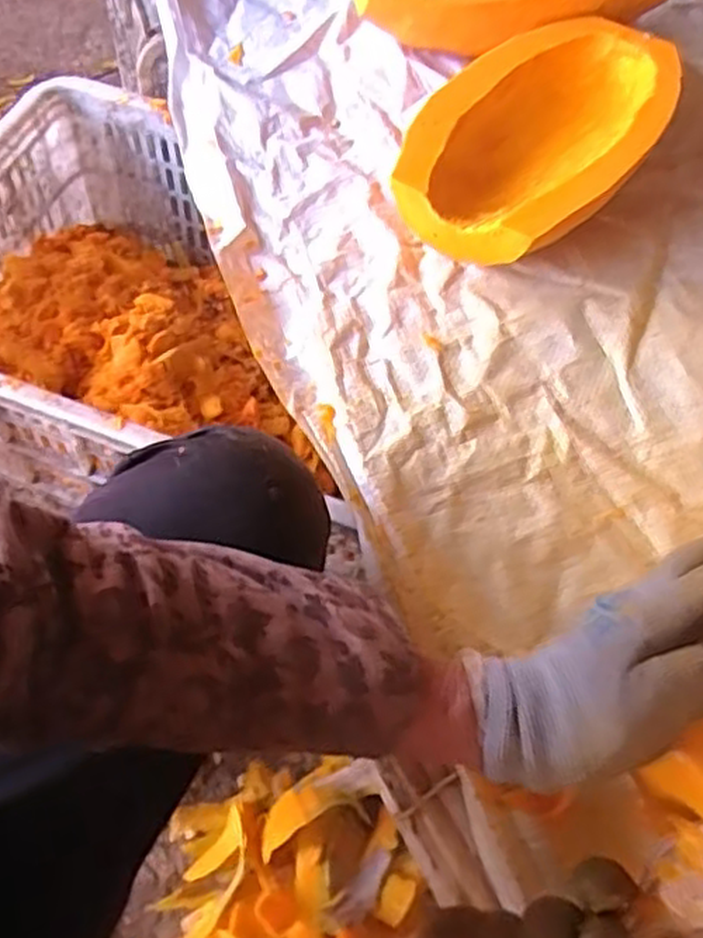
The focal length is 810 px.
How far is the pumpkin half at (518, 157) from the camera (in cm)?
61.5
